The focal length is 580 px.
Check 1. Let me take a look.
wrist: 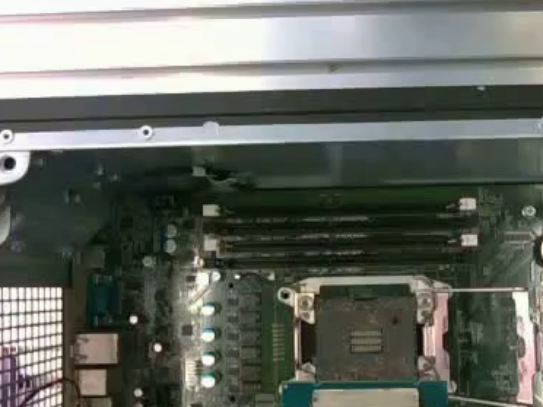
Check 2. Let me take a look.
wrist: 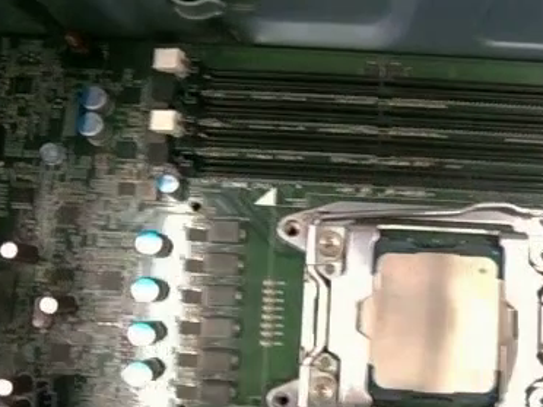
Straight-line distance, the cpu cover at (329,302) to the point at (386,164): 5.0 cm.
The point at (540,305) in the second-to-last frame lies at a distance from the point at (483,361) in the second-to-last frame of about 4.7 cm.
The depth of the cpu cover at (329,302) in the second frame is 18.2 cm.
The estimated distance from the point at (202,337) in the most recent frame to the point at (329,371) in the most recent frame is 4.2 cm.
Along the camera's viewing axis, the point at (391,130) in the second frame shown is 19.3 cm out.
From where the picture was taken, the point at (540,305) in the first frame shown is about 32.3 cm away.
